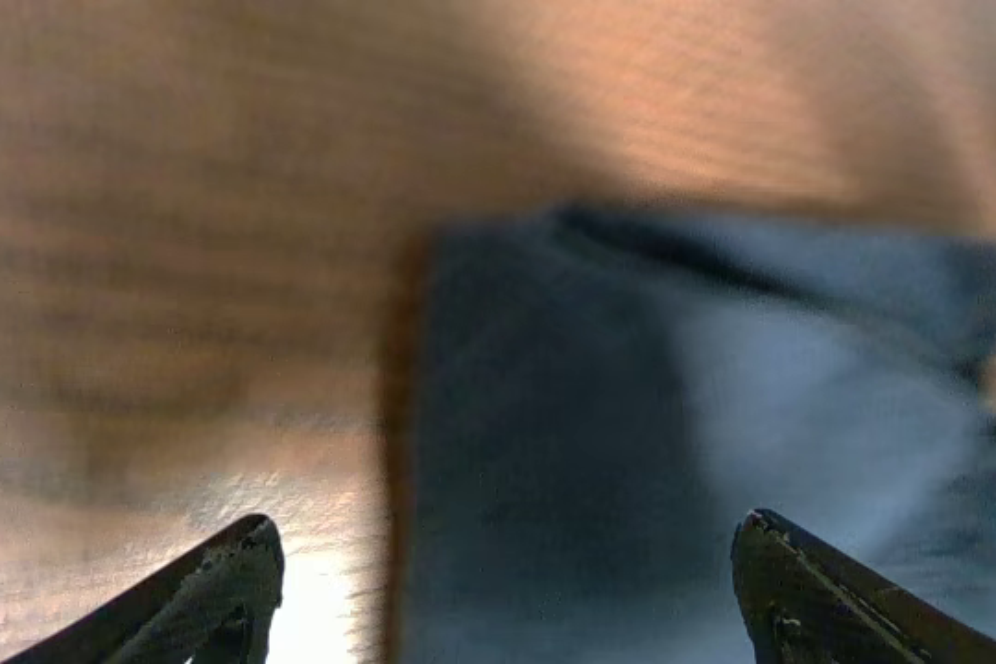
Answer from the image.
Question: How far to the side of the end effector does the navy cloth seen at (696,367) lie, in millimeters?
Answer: right 55 millimeters

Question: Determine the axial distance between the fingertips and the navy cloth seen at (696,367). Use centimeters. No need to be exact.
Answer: 8 centimeters

